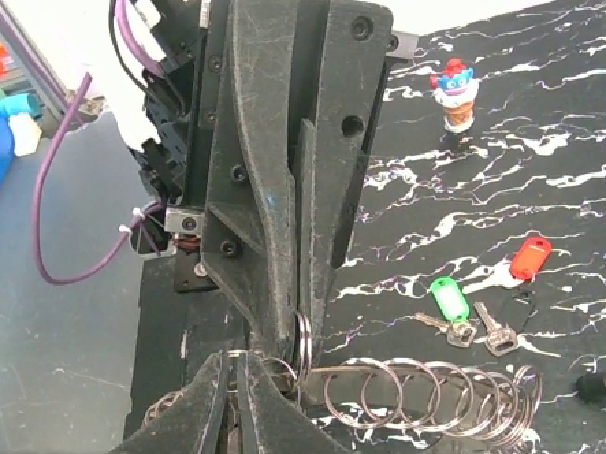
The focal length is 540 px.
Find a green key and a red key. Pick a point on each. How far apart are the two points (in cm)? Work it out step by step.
Green key: at (454, 308), depth ≈ 47.5 cm
Red key: at (534, 252), depth ≈ 47.8 cm
Gap in the image plane ≈ 8.9 cm
Depth gap = 47.8 - 47.5 = 0.3 cm
Total distance = √(gap in the image plane² + depth gap²) = √(8.9² + 0.3²) = 8.9 cm
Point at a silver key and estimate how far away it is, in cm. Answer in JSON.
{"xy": [501, 342], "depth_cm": 44.6}
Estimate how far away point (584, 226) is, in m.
0.481
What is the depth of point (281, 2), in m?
0.172
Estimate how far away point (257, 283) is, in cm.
18.6
